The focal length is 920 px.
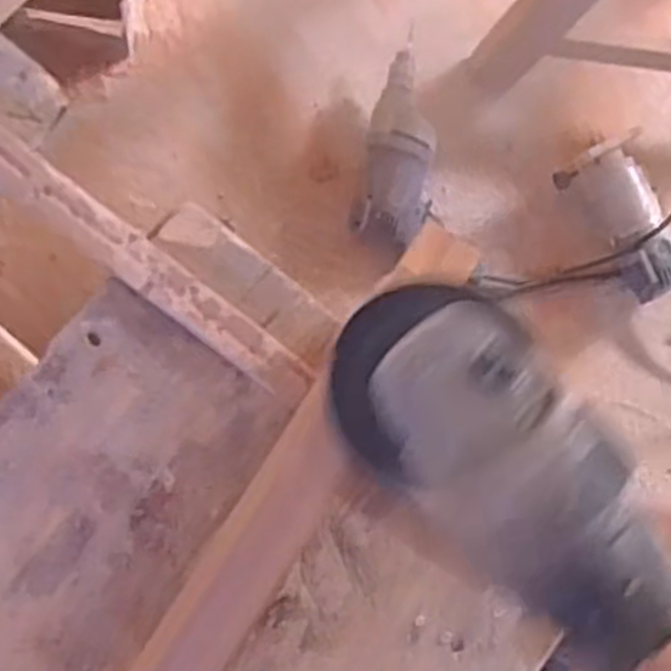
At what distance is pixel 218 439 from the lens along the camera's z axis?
466 millimetres

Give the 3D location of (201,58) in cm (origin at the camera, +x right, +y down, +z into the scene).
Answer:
(-16.6, -34.5, 117.9)

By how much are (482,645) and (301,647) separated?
3.70 inches

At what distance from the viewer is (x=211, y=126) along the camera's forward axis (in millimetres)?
1178

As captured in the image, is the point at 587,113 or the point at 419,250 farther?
the point at 587,113

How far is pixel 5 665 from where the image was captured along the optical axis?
1.473 feet

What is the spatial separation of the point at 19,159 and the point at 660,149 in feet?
3.212

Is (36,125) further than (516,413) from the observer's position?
Yes

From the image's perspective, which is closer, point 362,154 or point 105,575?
point 105,575

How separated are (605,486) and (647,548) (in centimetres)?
3.2

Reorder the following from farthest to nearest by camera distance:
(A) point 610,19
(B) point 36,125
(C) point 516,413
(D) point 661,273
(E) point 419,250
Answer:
(A) point 610,19
(D) point 661,273
(B) point 36,125
(E) point 419,250
(C) point 516,413

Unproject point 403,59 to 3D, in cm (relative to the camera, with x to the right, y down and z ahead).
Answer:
(8.6, -34.1, 115.6)

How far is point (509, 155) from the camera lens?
47.78 inches

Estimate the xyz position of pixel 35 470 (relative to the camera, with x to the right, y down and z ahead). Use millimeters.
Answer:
(-146, 67, 455)

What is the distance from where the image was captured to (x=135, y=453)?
0.460 m

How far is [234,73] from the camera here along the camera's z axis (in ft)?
3.858

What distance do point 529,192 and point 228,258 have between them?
815mm

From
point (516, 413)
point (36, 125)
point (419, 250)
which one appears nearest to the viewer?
point (516, 413)

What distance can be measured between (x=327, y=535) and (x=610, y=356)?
2.671 feet

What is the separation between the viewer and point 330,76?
1200mm

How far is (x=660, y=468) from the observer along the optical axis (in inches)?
47.46

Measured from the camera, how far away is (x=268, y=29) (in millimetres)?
1188

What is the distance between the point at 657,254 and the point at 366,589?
815mm
